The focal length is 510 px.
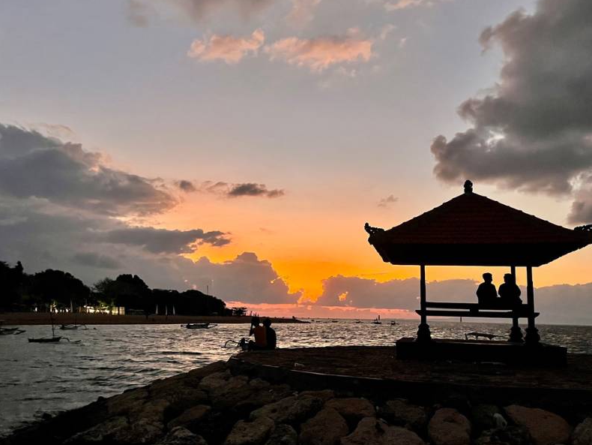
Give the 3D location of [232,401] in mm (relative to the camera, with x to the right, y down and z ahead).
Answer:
(-1324, 3768, 10760)

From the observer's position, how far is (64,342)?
63.6 metres

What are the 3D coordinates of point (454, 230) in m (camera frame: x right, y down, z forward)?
(3.89, 0.19, 12.38)

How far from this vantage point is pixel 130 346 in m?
56.7

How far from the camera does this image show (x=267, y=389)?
1067cm

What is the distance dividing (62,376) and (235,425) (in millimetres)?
23407

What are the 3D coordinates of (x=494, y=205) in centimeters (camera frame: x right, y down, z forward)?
(504, -43, 1278)

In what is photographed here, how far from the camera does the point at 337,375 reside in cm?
989

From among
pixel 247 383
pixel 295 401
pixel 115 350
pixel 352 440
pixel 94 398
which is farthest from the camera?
pixel 115 350

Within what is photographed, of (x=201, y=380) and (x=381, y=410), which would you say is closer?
(x=381, y=410)

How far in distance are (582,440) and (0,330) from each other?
3218 inches

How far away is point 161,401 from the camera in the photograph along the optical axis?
37.7 ft

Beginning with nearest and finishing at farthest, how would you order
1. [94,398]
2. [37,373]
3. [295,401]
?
1. [295,401]
2. [94,398]
3. [37,373]

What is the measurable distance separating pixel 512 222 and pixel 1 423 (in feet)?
52.5

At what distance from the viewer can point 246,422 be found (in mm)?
9289

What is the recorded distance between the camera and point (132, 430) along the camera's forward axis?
34.1 feet

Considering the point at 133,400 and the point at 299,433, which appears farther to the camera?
the point at 133,400

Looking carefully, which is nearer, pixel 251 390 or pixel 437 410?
pixel 437 410

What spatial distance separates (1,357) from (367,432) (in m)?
42.0

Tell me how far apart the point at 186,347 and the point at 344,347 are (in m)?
42.8

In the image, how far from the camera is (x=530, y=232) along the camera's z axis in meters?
12.0

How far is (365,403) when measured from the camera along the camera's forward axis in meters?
8.92

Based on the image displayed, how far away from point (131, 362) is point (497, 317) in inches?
1221
